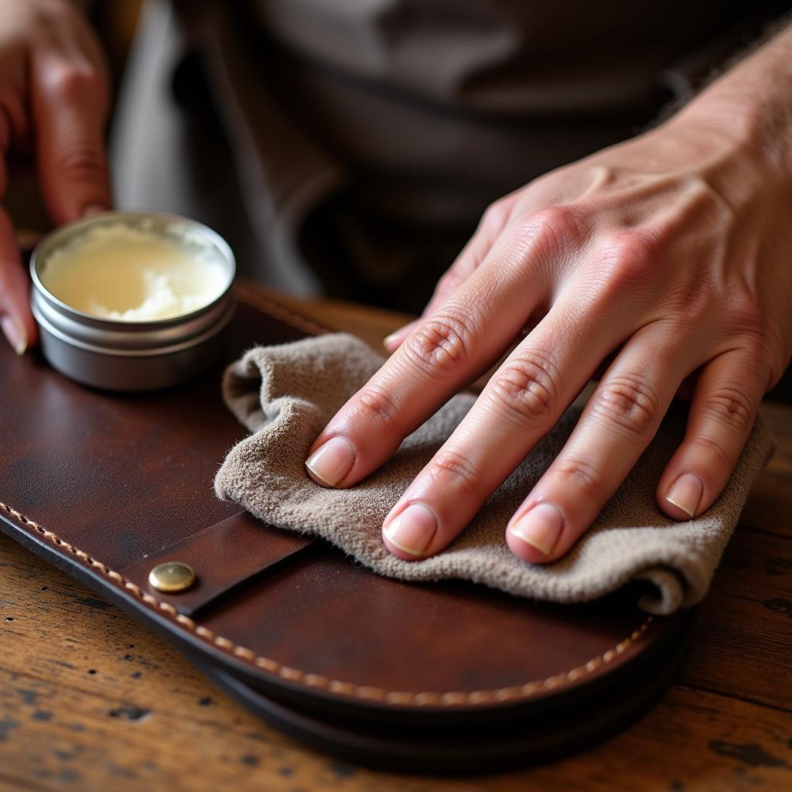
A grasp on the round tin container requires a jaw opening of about 69 mm.
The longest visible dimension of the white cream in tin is 69 mm.
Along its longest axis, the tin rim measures 76 mm.
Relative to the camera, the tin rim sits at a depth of 500 mm.
